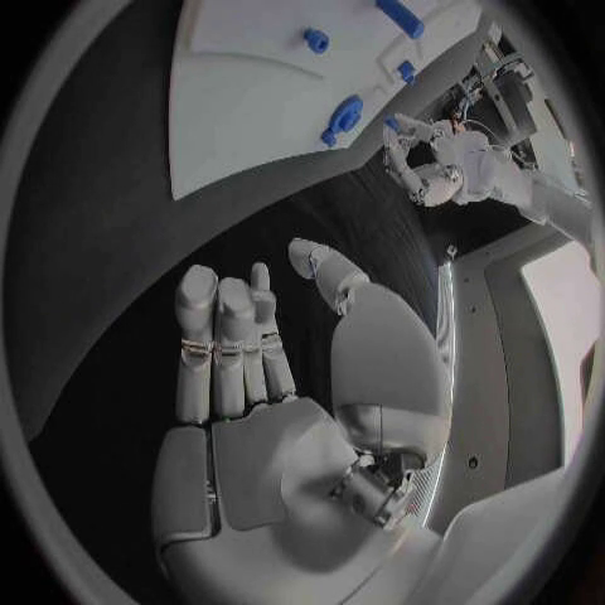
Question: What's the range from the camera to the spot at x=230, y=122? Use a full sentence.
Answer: The photo places the spot at x=230, y=122 at a depth of 10.5 centimetres.

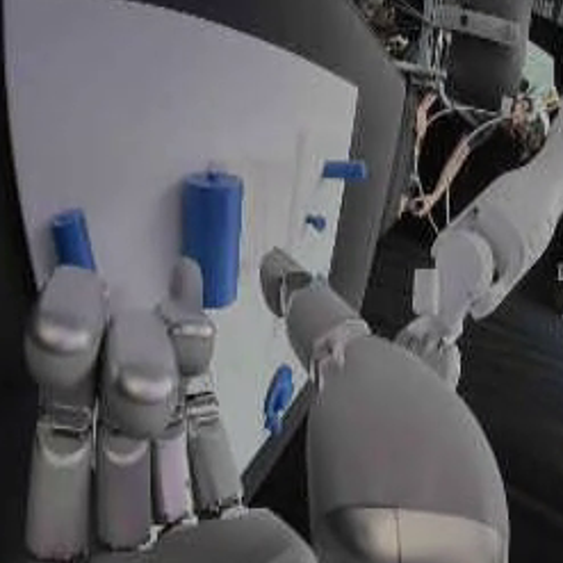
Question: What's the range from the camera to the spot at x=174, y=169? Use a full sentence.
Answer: The photo places the spot at x=174, y=169 at a depth of 15.8 centimetres.

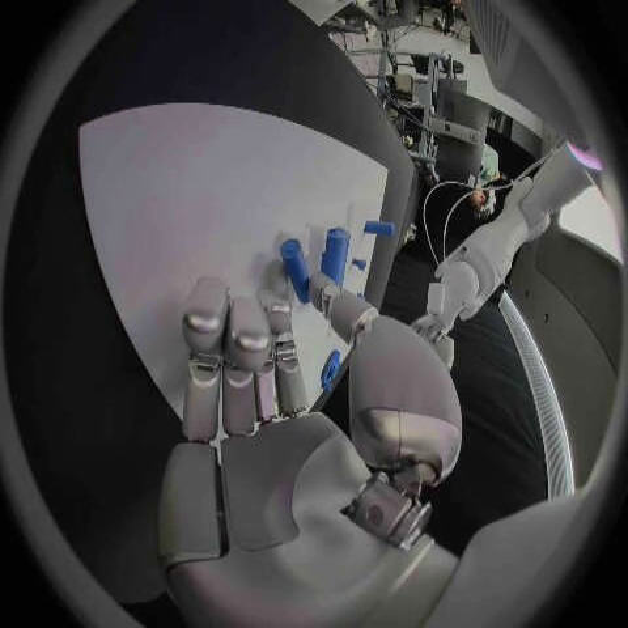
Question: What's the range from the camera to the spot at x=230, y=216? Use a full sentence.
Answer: The photo places the spot at x=230, y=216 at a depth of 9.2 centimetres.

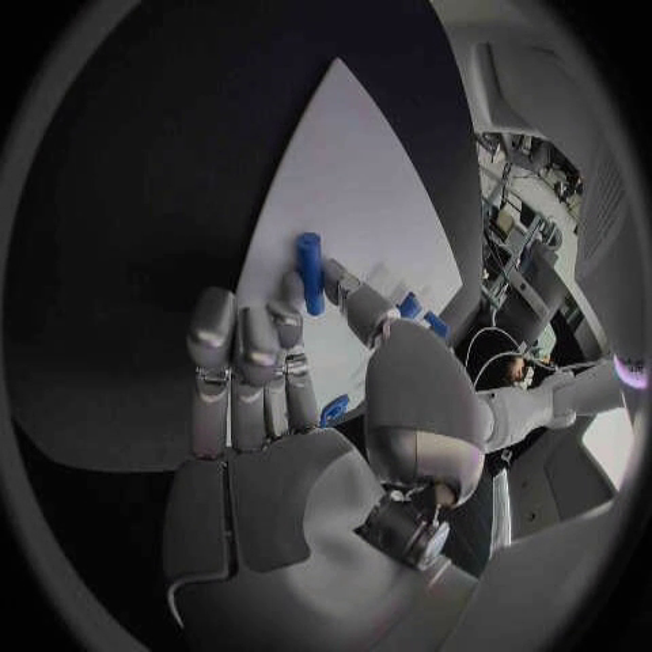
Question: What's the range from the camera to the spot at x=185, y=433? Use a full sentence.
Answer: The photo places the spot at x=185, y=433 at a depth of 19.8 centimetres.

